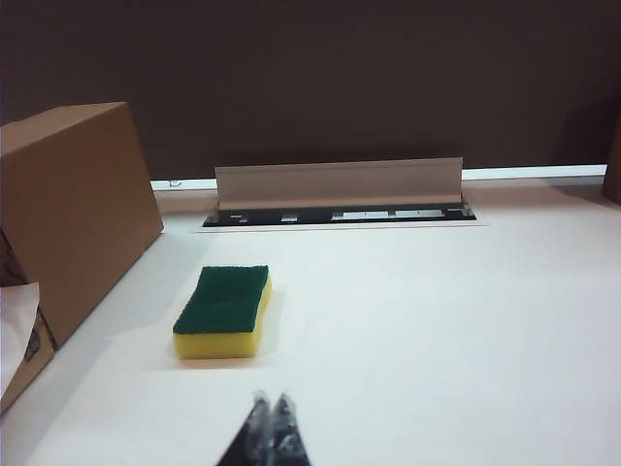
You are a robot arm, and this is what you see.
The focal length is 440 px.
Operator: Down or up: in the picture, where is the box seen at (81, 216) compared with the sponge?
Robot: up
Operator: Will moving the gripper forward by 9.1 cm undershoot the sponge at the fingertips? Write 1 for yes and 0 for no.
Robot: 1
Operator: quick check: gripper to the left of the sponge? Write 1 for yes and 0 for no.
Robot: 0
